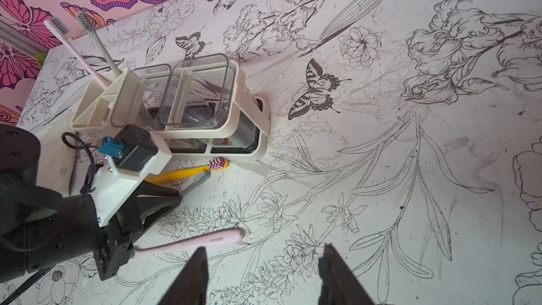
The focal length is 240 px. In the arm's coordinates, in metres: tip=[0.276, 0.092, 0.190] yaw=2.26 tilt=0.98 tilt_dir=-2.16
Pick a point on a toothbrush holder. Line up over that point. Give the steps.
Toothbrush holder: at (87, 111)
Spot straight below the gripper: (333, 256)
Error right in the image ≈ -0.272 m
Error up in the image ≈ 0.151 m
Image right, in the arm's axes = (cos(yaw), sin(yaw)) = (cos(2.26), sin(2.26)) = (-0.636, 0.772)
Image up, in the arm's axes = (-sin(yaw), cos(yaw)) = (-0.772, -0.636)
Move = error right * image right + error up * image up = -0.272 * (-0.636, 0.772) + 0.151 * (-0.772, -0.636) = (0.056, -0.306) m
New position = tip + move = (0.276, 0.092) + (0.056, -0.306) = (0.332, -0.214) m
Distance to move = sqrt(0.056^2 + (-0.306)^2) = 0.311 m
Lined up before moving (within 0.02 m)? 0.311 >= 0.02, so no
